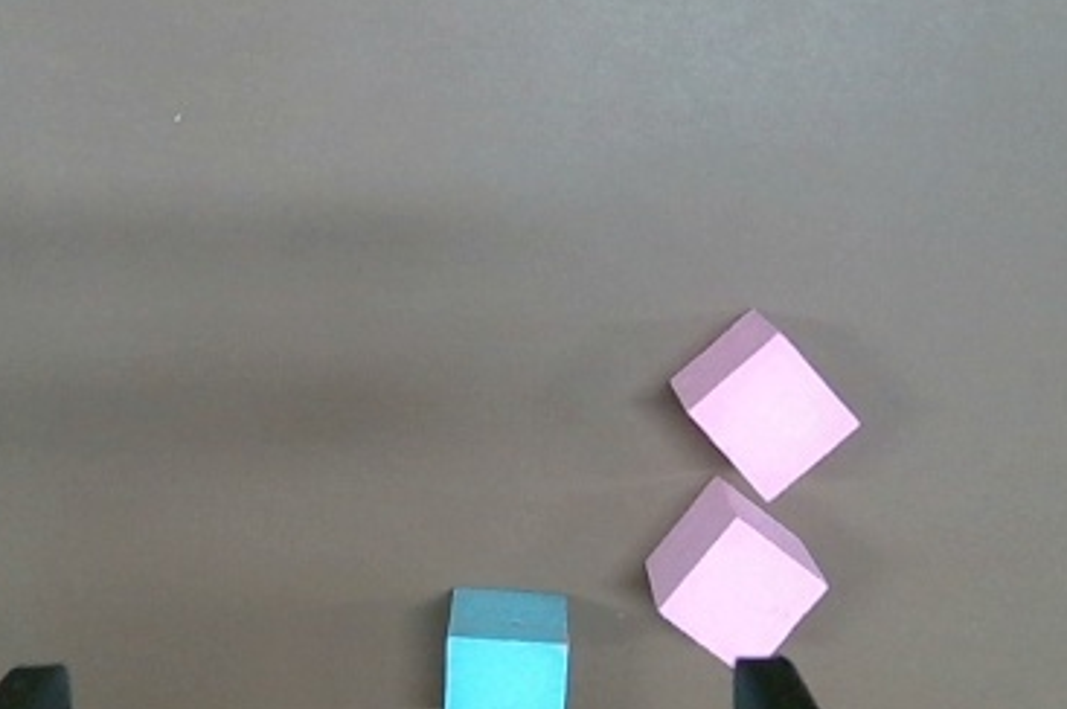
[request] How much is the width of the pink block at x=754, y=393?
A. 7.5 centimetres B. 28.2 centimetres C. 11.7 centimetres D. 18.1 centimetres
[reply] A
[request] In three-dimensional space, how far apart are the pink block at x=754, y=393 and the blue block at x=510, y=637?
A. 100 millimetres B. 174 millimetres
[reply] B
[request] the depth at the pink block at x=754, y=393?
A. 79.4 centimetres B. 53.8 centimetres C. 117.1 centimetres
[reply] B
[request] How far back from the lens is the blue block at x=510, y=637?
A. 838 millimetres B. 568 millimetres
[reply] B
